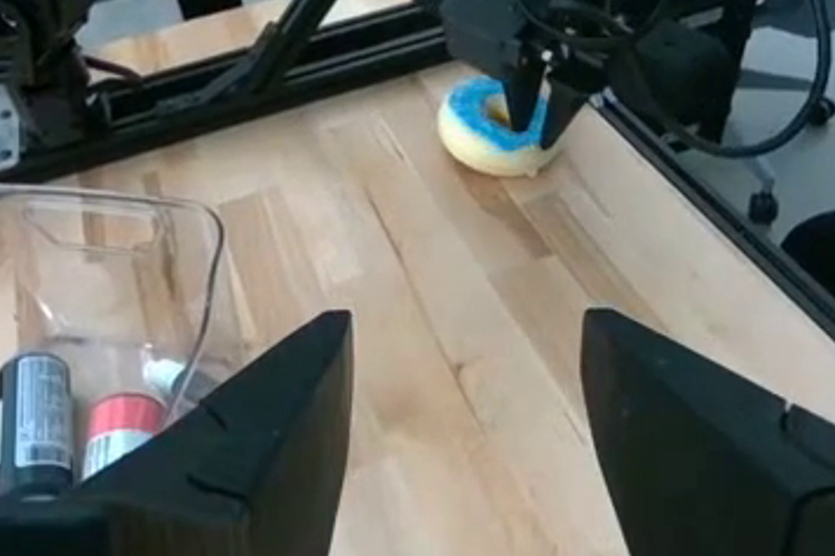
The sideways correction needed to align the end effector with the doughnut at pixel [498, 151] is 0.050 m right.
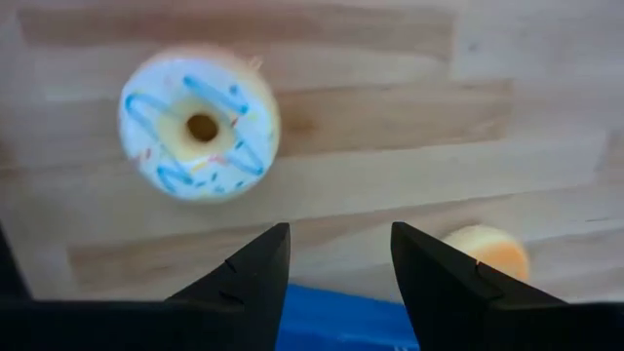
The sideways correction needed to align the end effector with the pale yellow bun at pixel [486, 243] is 0.113 m right.
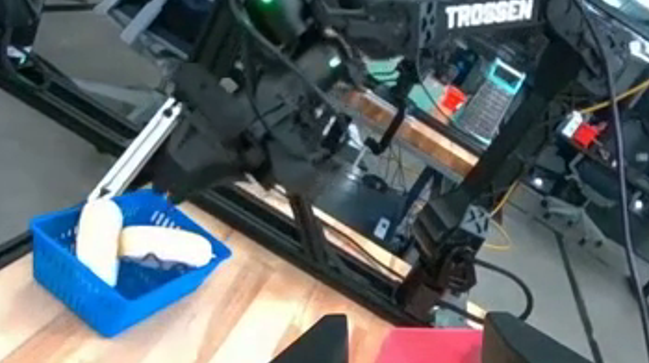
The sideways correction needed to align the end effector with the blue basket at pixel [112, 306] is 0.220 m left.
